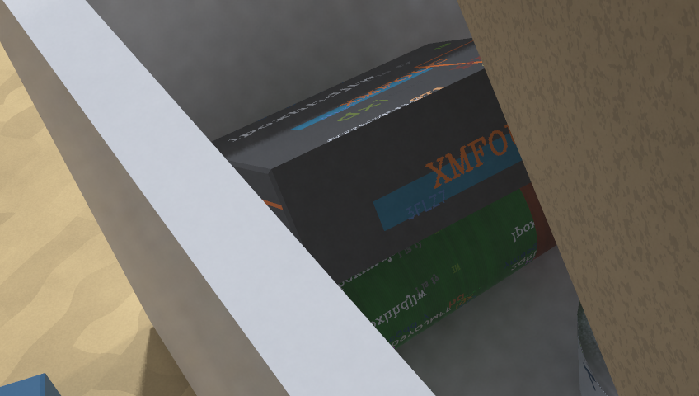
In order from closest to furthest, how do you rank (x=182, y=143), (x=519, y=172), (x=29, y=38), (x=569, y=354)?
(x=182, y=143)
(x=29, y=38)
(x=519, y=172)
(x=569, y=354)

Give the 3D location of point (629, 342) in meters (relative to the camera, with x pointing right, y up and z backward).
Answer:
(0.041, -0.021, -0.137)

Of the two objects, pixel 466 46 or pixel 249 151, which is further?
pixel 466 46

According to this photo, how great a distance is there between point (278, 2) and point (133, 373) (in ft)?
0.449

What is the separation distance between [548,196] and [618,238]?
0.086 feet

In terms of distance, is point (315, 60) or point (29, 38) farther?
point (315, 60)

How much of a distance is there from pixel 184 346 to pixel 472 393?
0.103m

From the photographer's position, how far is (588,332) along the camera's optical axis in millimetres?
254

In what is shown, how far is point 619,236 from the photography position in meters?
0.130

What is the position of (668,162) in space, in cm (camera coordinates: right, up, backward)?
(3.7, 0.4, -10.9)

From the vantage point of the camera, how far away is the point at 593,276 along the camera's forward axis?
0.475ft

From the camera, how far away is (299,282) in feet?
0.345

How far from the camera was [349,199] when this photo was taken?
200 millimetres

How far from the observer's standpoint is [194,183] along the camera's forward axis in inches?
4.75

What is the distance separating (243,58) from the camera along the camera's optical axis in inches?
11.26

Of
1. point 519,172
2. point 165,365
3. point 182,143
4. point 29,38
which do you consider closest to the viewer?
point 182,143

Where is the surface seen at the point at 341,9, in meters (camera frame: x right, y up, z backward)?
(-0.002, 0.059, -0.296)

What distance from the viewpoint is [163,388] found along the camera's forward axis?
31.7 cm

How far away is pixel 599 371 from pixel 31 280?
225 mm

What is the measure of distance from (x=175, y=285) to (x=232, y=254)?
4.5cm

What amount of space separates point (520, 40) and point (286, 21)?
149 mm

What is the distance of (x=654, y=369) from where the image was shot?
131mm
